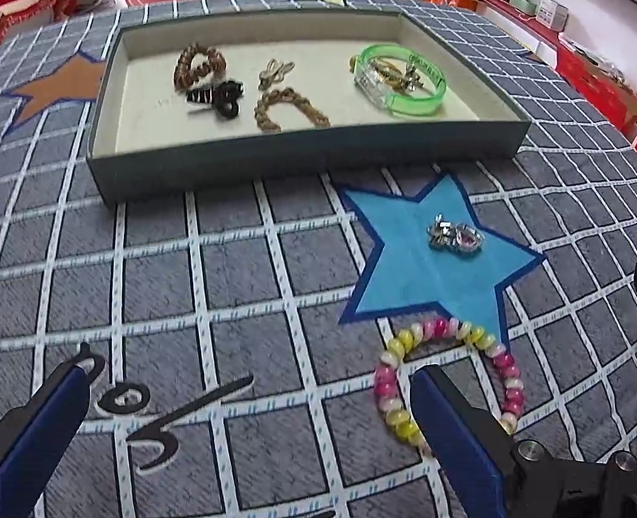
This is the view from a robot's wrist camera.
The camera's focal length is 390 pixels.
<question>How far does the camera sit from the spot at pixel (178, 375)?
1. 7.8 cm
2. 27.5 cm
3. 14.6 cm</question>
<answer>3. 14.6 cm</answer>
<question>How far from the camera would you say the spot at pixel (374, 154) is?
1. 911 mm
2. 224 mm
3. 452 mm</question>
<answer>2. 224 mm</answer>
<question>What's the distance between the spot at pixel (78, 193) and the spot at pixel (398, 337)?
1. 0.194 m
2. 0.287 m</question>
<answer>1. 0.194 m</answer>
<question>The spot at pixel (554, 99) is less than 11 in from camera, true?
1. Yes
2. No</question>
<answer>2. No</answer>
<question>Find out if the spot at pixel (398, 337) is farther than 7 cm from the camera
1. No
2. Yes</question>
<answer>2. Yes</answer>
